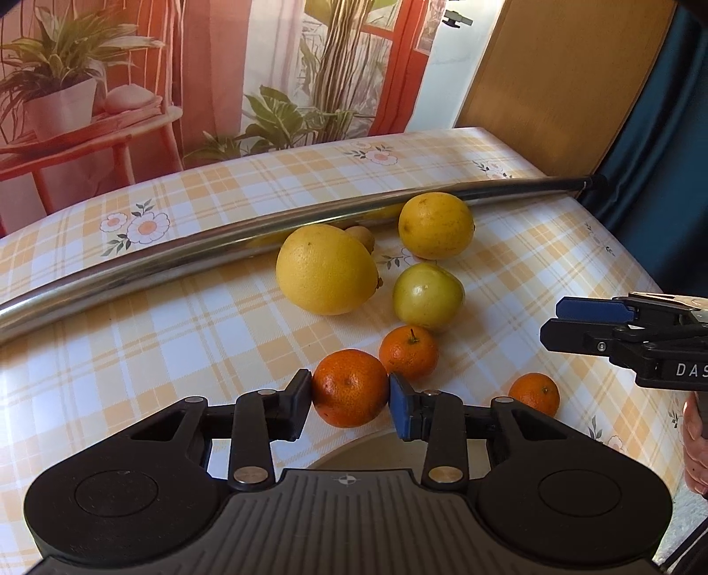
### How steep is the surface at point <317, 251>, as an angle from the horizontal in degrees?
around 24°

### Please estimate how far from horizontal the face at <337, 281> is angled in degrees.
around 55°

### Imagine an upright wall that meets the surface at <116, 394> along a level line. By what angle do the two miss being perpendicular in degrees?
around 0°

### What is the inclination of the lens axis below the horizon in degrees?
around 49°

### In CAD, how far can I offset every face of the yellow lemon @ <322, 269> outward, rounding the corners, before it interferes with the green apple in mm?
around 13 millimetres

